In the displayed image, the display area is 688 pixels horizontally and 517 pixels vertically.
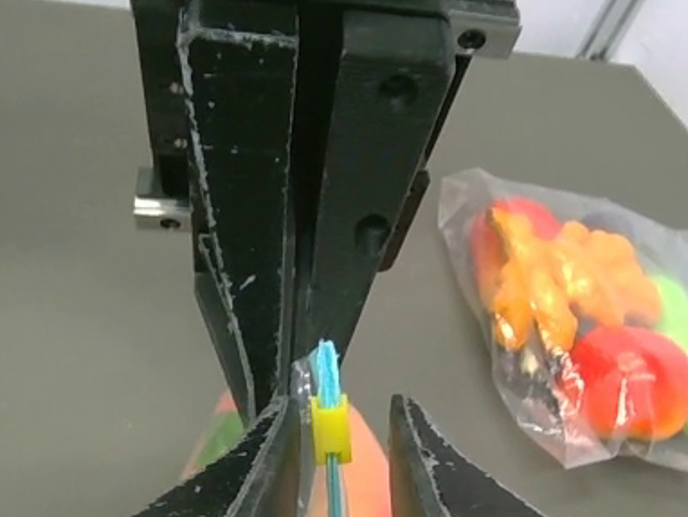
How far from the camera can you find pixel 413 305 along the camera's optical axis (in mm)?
475

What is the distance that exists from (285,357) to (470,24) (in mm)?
82

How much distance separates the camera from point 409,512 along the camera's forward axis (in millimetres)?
97

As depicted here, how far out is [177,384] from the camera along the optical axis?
38.5cm

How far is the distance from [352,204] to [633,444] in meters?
0.310

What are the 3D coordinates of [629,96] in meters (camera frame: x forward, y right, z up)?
(0.788, 0.316, 0.179)

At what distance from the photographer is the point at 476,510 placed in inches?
3.39

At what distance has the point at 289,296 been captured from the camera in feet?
0.525

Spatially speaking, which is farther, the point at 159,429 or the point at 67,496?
the point at 159,429

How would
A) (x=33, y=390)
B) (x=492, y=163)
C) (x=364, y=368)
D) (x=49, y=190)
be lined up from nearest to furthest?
1. (x=33, y=390)
2. (x=364, y=368)
3. (x=49, y=190)
4. (x=492, y=163)

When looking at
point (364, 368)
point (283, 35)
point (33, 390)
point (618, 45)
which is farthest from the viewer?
point (618, 45)

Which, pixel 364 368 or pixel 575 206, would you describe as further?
pixel 575 206

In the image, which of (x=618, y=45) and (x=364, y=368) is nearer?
(x=364, y=368)

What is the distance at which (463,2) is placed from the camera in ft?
0.486

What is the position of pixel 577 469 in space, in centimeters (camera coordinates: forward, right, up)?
(41.6, 14.2, -12.8)

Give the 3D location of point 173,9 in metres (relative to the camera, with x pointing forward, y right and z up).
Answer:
(0.136, -0.032, 0.046)

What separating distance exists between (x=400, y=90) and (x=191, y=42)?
3.9 cm

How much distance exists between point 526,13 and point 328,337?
0.763 m

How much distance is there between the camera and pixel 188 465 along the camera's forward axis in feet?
1.149

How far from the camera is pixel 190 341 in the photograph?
1.336ft

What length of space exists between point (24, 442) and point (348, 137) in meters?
0.277

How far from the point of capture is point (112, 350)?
0.390 meters
